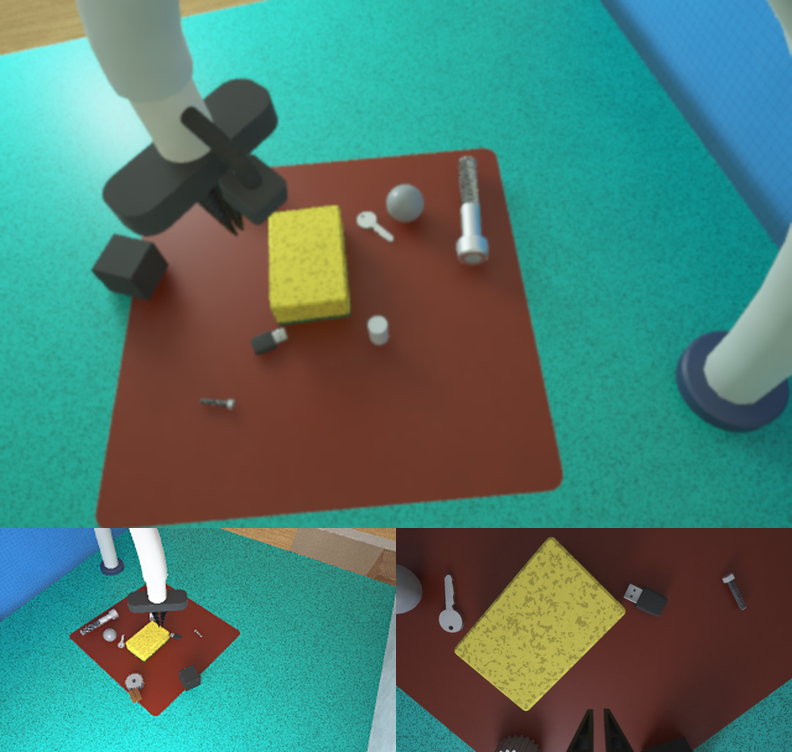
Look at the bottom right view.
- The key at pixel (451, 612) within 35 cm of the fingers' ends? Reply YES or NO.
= YES
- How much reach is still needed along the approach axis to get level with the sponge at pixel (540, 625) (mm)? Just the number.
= 74
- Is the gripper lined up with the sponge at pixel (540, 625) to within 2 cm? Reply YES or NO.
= NO
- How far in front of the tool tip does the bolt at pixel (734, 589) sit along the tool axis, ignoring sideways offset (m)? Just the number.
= 0.103
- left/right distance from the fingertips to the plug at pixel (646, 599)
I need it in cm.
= right by 4.0
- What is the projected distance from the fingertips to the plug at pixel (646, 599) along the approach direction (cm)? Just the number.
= 10.1
